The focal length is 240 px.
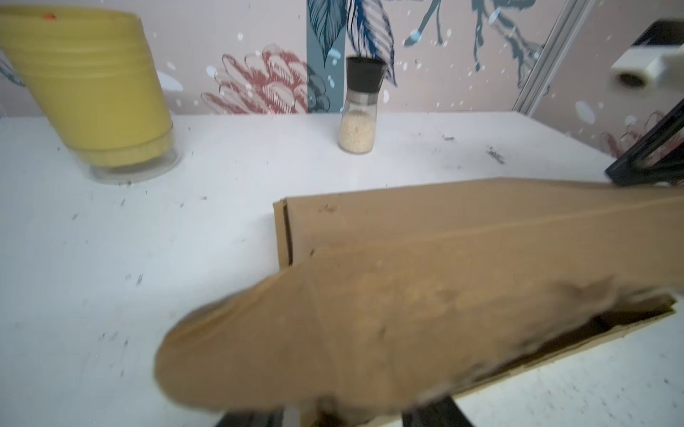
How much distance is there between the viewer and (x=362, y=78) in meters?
0.341

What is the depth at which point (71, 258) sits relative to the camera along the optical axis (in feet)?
0.707

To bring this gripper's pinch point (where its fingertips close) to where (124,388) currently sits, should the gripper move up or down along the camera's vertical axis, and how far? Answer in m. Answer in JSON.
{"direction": "down", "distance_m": 0.056}

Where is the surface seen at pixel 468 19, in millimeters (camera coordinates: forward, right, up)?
(562, 299, 413)

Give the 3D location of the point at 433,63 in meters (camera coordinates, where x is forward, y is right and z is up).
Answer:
(0.598, 0.230, 0.337)

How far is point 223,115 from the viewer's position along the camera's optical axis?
52.0 cm

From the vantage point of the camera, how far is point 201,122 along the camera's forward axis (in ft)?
1.462

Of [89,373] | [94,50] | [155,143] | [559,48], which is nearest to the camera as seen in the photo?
[89,373]

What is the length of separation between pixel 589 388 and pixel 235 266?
0.298 metres

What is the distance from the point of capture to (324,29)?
49.3cm

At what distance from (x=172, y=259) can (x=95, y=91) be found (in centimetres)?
17.2

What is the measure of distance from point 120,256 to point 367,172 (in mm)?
302

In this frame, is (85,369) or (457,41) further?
(457,41)

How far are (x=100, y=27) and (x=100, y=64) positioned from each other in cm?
2.9

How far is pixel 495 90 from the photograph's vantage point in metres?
0.689

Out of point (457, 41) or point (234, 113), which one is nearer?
point (234, 113)

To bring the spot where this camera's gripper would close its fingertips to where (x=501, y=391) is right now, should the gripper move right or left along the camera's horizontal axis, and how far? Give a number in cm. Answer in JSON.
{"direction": "right", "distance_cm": 11.6}

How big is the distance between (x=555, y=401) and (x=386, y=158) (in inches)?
12.86

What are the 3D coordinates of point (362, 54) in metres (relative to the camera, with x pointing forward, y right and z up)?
(0.541, 0.049, 0.324)

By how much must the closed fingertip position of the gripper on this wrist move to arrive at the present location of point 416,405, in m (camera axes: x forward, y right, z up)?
(-0.027, 0.022, 0.000)

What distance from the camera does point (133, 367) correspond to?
0.161 meters

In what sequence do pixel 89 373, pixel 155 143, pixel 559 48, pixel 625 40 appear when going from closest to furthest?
pixel 89 373, pixel 155 143, pixel 625 40, pixel 559 48

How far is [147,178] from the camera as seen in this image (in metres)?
0.306

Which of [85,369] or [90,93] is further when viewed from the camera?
[90,93]

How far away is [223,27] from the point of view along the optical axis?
444mm

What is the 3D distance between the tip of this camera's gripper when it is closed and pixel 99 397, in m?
0.168

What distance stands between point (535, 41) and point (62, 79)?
92.7 centimetres
